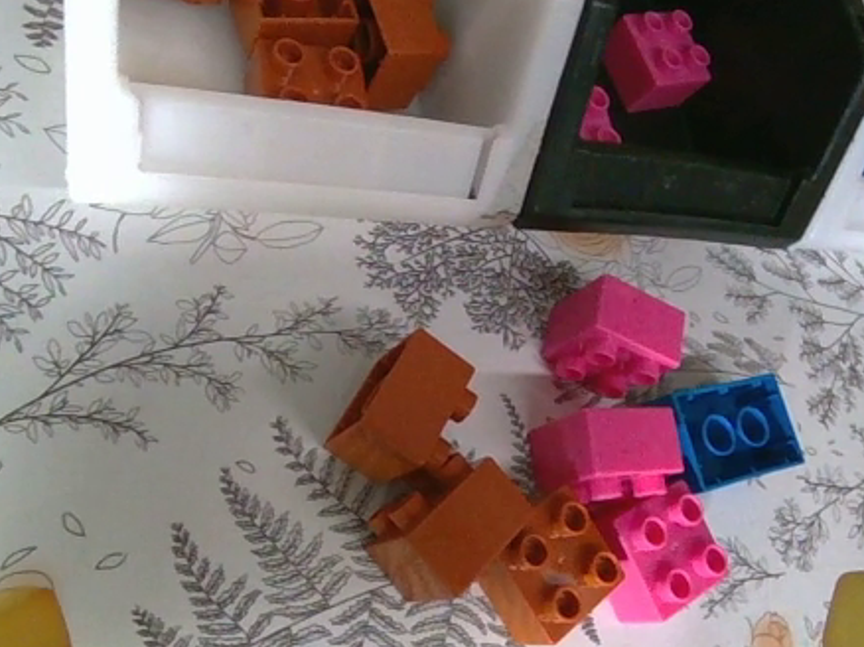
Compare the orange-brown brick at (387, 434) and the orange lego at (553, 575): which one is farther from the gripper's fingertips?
the orange lego

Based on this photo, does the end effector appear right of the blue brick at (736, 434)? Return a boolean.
false

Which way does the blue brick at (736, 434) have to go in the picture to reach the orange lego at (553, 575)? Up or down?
down

